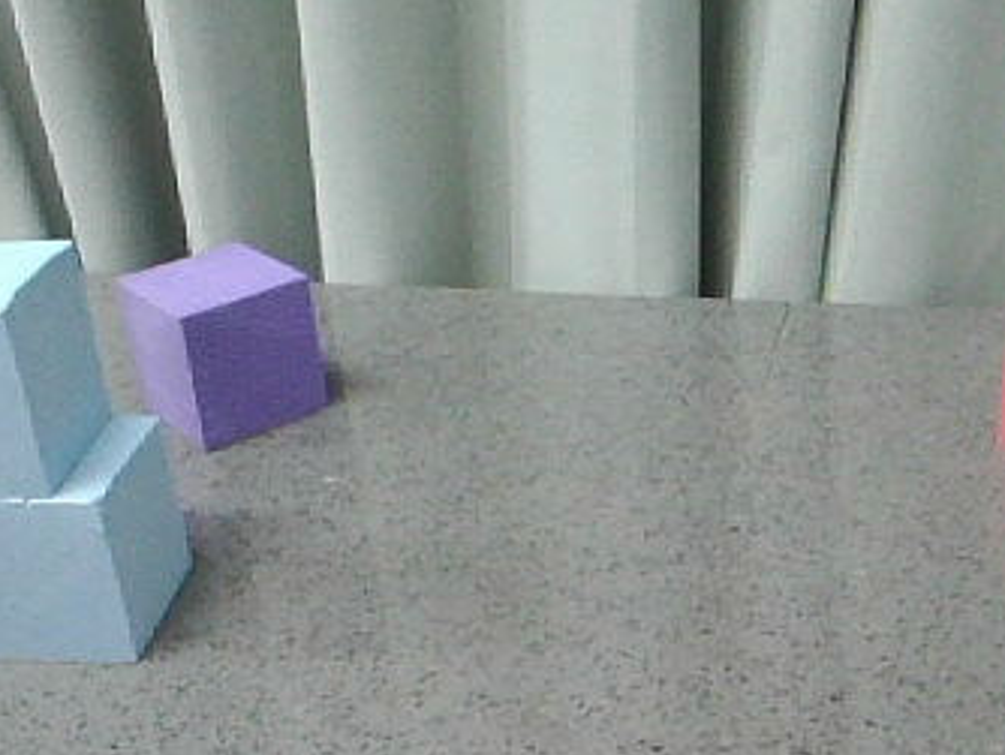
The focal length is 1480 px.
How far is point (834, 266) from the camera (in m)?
0.69
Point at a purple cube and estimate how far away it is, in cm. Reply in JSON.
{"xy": [221, 323], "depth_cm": 58.8}
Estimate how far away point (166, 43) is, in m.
0.73
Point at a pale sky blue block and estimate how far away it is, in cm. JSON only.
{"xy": [73, 573], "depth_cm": 46.7}
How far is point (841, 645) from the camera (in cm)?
46.1
